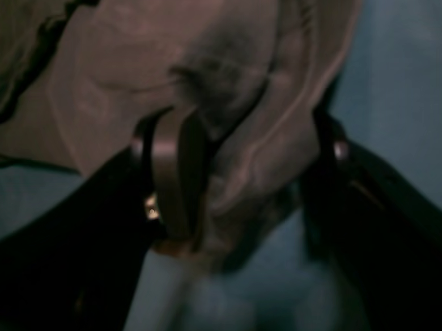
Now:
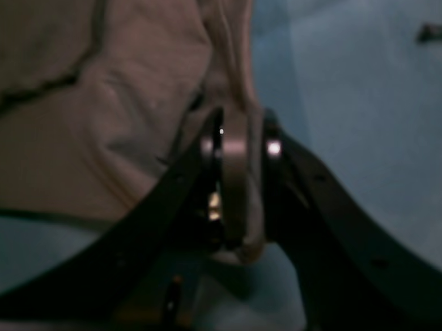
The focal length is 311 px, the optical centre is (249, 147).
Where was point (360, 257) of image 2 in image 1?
on the gripper
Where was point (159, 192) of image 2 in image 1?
on the gripper
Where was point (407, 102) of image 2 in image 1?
out of view
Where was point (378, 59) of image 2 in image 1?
out of view
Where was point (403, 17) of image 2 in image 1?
out of view
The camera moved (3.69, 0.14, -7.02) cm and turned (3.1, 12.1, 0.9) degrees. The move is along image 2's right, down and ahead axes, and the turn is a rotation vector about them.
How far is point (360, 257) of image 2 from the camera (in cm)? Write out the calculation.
Match in image 1: it moves with the camera, so can't triangulate
Estimated depth ≈ 5.7 cm
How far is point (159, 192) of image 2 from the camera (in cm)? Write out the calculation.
Match in image 1: it moves with the camera, so can't triangulate
Estimated depth ≈ 7.6 cm
